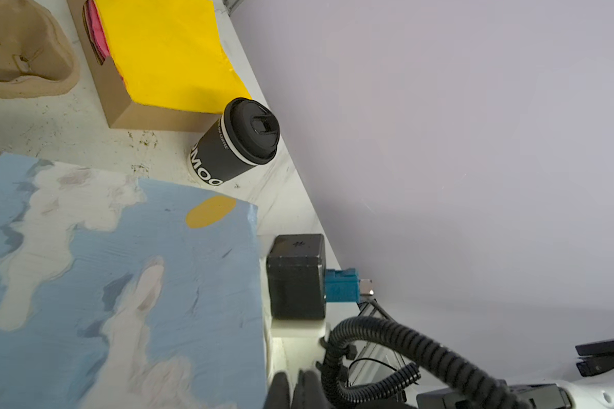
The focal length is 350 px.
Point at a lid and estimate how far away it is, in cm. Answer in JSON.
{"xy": [249, 120], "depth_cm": 44.4}
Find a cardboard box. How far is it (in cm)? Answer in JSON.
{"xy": [125, 113], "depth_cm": 41.7}
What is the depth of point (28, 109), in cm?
36.3
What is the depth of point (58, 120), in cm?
38.4
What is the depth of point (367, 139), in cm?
71.7
